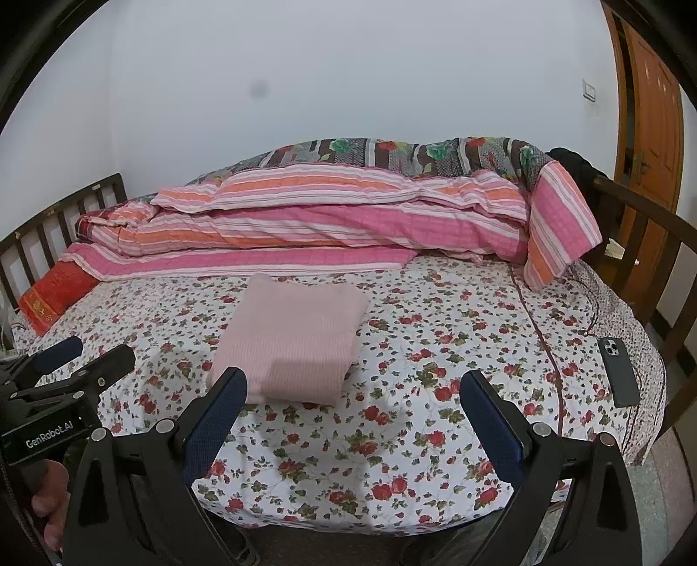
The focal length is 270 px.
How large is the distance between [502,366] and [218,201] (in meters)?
0.720

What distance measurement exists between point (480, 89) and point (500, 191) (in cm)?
41.3

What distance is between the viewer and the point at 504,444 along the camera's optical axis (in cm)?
7.0

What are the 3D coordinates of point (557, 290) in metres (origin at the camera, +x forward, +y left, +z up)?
(0.516, -0.493, 0.017)

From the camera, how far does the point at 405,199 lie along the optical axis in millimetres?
605

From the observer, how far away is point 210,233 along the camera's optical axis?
25.25 inches

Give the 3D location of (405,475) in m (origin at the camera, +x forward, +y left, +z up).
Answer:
(0.257, -0.060, -0.206)

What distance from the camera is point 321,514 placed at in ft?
0.753

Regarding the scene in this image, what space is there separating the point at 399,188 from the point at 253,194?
36.5cm

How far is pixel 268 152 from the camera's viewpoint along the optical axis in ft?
2.545

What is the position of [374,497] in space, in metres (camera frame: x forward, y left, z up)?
(0.243, -0.024, -0.228)

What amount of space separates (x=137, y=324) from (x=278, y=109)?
76.1cm

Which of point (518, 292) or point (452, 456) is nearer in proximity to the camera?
point (452, 456)

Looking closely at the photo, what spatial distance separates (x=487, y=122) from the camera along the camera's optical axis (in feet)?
2.172

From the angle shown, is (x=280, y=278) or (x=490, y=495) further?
(x=280, y=278)

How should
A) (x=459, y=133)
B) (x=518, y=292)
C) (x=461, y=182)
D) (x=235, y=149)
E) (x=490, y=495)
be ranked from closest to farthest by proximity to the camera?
(x=490, y=495) → (x=518, y=292) → (x=461, y=182) → (x=459, y=133) → (x=235, y=149)

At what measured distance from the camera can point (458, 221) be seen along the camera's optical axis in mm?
583

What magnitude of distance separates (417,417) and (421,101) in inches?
32.84

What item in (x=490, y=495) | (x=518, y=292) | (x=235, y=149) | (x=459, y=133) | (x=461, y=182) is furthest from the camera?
(x=235, y=149)

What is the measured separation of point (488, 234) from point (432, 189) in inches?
6.96

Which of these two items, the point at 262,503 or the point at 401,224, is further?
the point at 401,224

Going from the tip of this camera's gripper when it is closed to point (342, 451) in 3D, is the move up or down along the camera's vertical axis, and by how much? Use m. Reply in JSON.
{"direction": "down", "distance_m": 0.143}

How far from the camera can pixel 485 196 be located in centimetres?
57.1

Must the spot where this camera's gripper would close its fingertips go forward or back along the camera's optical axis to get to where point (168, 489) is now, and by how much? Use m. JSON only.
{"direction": "back", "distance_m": 0.087}

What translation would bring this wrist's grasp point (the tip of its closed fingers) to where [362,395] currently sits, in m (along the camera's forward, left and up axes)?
(0.193, -0.009, -0.088)

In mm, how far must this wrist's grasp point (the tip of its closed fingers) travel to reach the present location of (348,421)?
203

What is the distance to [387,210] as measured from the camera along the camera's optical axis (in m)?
0.599
